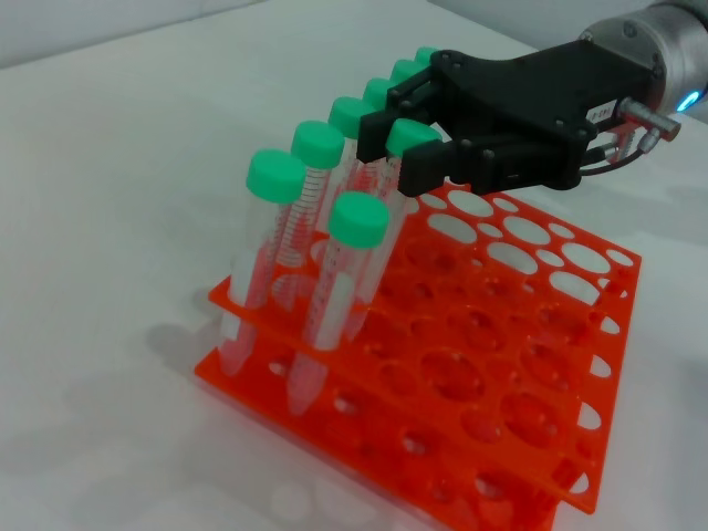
Input: Which is farther away in this picture, the spot at (658,246) or the spot at (540,138)?
A. the spot at (540,138) B. the spot at (658,246)
Output: B
Input: The test tube @ (412,137) or the spot at (635,361): which one is nearer the camera?
A. the spot at (635,361) B. the test tube @ (412,137)
Output: B
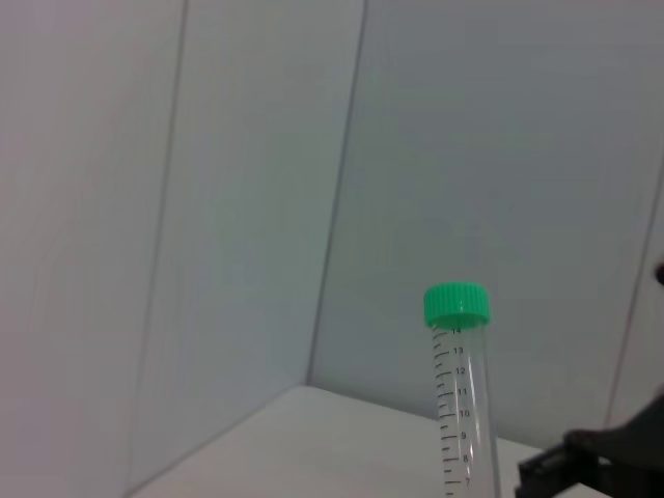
Input: Which is farther away in this picture, the spot at (188,370) or the spot at (84,450)?
A. the spot at (188,370) B. the spot at (84,450)
Output: A
Input: The spot at (215,270) or the spot at (147,252): which one is nearer the camera?
A. the spot at (215,270) B. the spot at (147,252)
Output: B
